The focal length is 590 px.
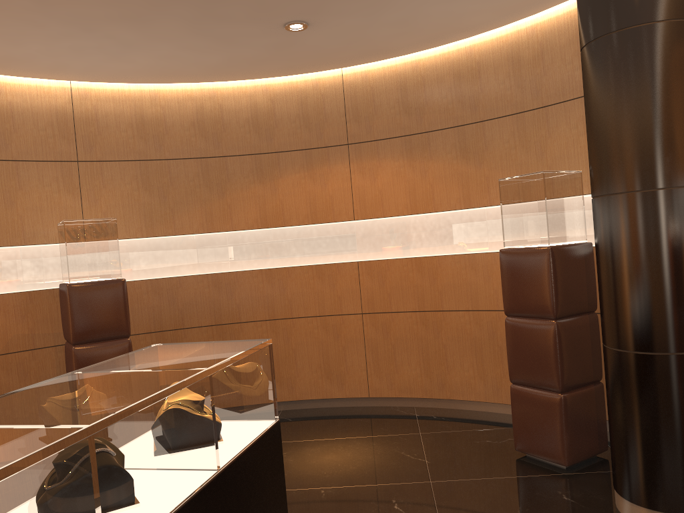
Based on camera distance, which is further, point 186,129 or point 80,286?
point 186,129

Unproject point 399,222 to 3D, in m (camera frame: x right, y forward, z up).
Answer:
(0.55, 5.65, 0.33)

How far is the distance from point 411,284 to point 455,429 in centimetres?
139

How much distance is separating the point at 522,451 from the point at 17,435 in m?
3.59

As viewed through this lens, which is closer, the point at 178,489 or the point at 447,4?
the point at 178,489

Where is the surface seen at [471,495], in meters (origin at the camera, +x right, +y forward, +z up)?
(0.81, 3.70, -1.49)

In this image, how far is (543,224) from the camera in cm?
395

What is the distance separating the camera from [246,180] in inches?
233

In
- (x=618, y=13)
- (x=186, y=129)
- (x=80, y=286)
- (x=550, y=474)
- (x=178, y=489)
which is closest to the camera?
(x=178, y=489)

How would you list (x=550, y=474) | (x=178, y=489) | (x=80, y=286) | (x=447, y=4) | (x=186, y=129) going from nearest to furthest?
(x=178, y=489) → (x=550, y=474) → (x=447, y=4) → (x=80, y=286) → (x=186, y=129)

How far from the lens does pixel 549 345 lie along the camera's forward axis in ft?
12.9

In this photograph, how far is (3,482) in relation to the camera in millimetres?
1219

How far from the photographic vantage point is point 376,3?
4.20 m

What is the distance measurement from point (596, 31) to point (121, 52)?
353 centimetres

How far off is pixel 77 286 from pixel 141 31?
201 cm

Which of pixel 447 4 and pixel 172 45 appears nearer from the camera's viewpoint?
pixel 447 4

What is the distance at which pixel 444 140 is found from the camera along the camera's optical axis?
213 inches

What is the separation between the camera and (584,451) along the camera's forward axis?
3.99m

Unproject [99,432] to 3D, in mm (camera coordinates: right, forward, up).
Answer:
(-621, 1518, -451)

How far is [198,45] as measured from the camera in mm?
4747

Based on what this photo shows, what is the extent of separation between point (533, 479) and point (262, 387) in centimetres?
223

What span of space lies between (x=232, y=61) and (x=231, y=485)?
13.1ft

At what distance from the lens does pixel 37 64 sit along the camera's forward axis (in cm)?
487
